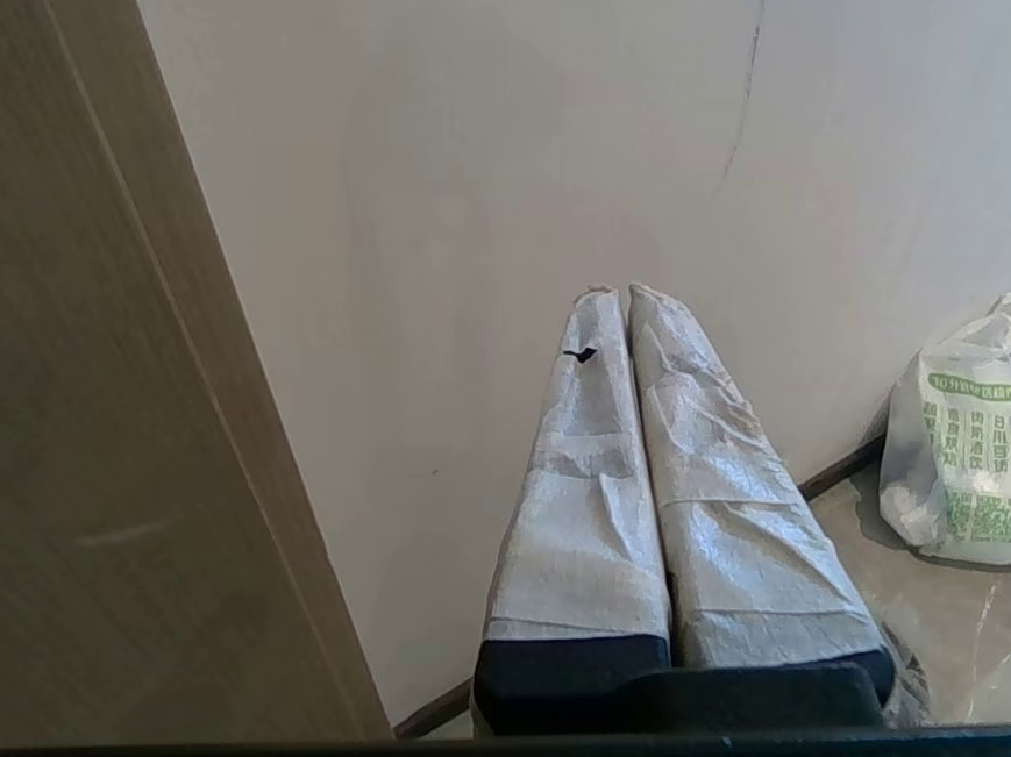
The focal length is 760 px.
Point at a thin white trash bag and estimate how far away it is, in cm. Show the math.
Location: (979, 505)
Edge pixels: (978, 319), (978, 562)
Size in pixels = 562 - 319 = 243 px
Physical size ≈ 32.5 cm
Depth = focal length · physical size / size in pixels = 760 · 32.5 / 243 = 101.6 cm
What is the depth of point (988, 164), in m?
0.774
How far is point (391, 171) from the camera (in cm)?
40.2
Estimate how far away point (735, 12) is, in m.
0.466
